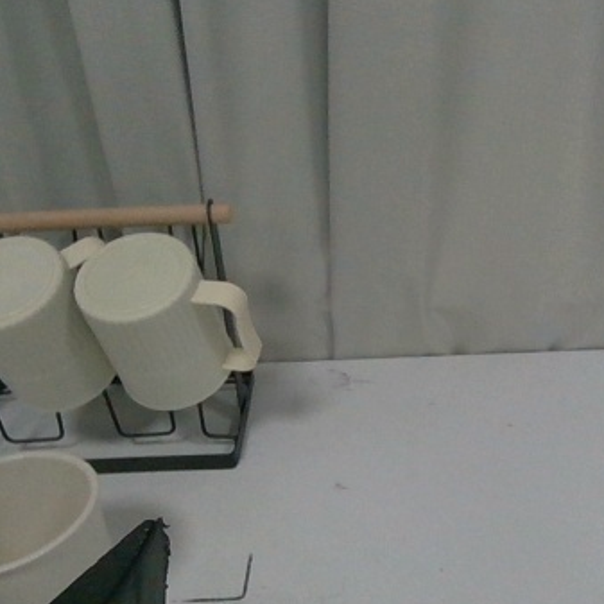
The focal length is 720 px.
1. The cup at (146, 302) from the small white mug at (9, 529), distance? Use a full sentence.
The direct distance between the cup at (146, 302) and the small white mug at (9, 529) works out to 154 millimetres.
2. Give me the width of the cup at (146, 302), please. Use a full sentence.
The span of the cup at (146, 302) from edge to edge is 87 millimetres.
3. Checking: how far is the cup at (146, 302) from my camera right now? Tell me briefly.
The cup at (146, 302) sits 425 millimetres from the camera.
